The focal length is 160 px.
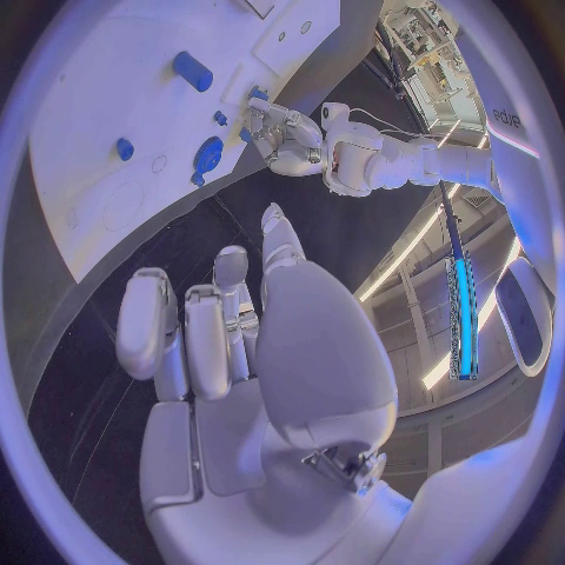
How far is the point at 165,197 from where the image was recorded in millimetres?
208

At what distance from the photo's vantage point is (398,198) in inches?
39.74

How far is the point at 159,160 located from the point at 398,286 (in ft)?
11.17

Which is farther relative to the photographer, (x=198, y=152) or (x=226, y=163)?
(x=226, y=163)

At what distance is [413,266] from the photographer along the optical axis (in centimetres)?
249.1

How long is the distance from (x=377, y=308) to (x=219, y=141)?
10.563ft

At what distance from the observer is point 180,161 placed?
0.18 meters

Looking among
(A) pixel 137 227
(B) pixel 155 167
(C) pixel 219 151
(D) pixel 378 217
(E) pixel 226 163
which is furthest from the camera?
(D) pixel 378 217

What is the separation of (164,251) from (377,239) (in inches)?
57.92

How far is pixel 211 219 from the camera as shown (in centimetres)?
76.4

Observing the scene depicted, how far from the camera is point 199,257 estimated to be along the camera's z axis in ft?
2.42

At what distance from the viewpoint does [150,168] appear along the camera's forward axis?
0.14 metres

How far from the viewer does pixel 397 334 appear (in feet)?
7.68

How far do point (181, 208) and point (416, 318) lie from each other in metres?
2.81

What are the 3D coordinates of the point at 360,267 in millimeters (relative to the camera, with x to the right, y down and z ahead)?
(718, -102, 1248)

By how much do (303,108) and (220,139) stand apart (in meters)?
0.38

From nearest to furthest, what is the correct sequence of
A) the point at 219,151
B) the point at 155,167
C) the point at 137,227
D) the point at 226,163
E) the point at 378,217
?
the point at 155,167 → the point at 137,227 → the point at 219,151 → the point at 226,163 → the point at 378,217

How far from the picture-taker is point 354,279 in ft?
4.25

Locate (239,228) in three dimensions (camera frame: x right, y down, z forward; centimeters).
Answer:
(-21.3, -24.3, 86.3)

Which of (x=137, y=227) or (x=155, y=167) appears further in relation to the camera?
(x=137, y=227)

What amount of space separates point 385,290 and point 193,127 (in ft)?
10.76

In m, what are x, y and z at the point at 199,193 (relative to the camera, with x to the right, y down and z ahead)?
(-0.177, -0.163, 0.315)
